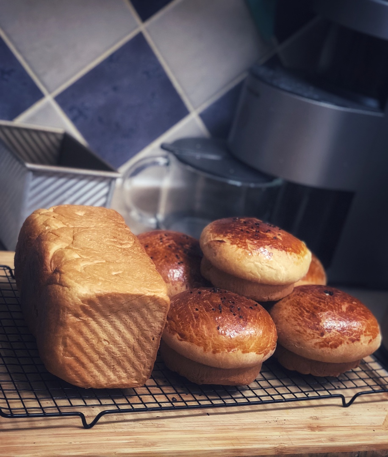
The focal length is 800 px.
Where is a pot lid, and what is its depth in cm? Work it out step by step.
Pixel: (216, 161)
Edges: (162, 143), (273, 183)
Size in pixels = sqrt((273 - 162)**2 + (183 - 143)**2) = 118 px
Real size ~ 13.6 cm
Distance from the camera = focal length * real size / size in pixels = 800 * 13.6 / 118 = 92.2 cm
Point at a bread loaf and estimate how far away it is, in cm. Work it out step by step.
Pixel: (90, 295)
Edges: (54, 206), (127, 386)
Size in pixels = sqrt((127 - 54)**2 + (386 - 206)**2) = 194 px
Real size ~ 15.7 cm
Distance from the camera = focal length * real size / size in pixels = 800 * 15.7 / 194 = 64.7 cm
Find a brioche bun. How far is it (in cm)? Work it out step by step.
Pixel: (218, 330)
Edges: (167, 318), (275, 343)
Size in pixels = sqrt((275 - 167)**2 + (343 - 318)**2) = 111 px
Real size ~ 9.3 cm
Distance from the camera = focal length * real size / size in pixels = 800 * 9.3 / 111 = 67.0 cm
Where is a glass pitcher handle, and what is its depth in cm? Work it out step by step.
Pixel: (129, 186)
Edges: (136, 218), (146, 158)
Size in pixels = sqrt((146 - 136)**2 + (218 - 158)**2) = 61 px
Real size ~ 7.5 cm
Distance from the camera = focal length * real size / size in pixels = 800 * 7.5 / 61 = 98.4 cm
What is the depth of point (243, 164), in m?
0.935
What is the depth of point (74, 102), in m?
0.971
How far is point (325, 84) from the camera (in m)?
0.921
